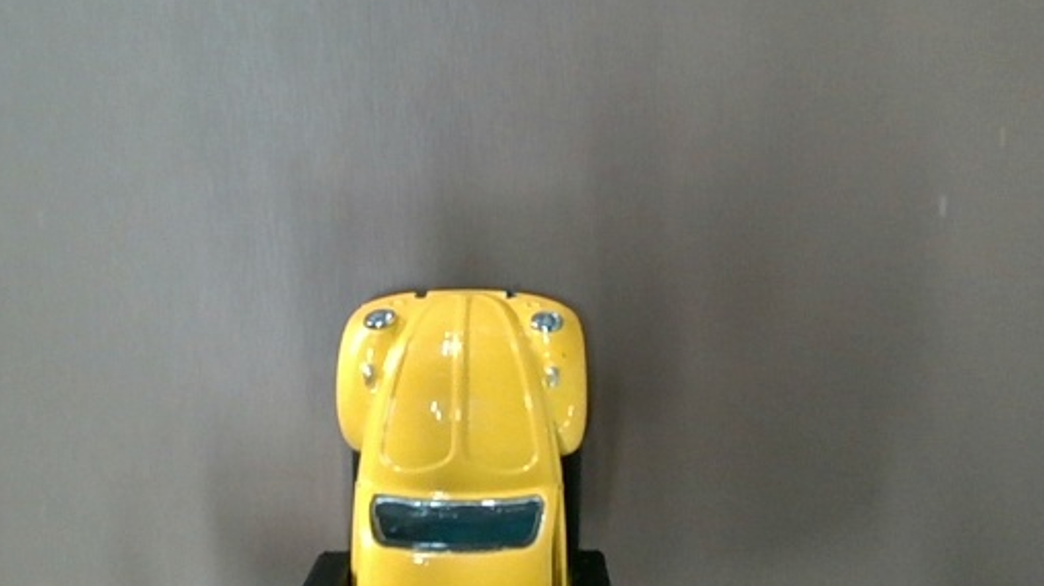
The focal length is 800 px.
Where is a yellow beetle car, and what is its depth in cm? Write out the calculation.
Location: (458, 523)
Endpoints: (353, 533), (567, 533)
Apparent size = 567 - 353 = 214 px
Physical size ≈ 3.7 cm
Depth = focal length × physical size / apparent size = 800 × 3.7 / 214 = 13.8 cm
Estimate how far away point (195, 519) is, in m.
0.166
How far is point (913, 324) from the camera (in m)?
0.167
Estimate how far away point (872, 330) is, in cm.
16.6
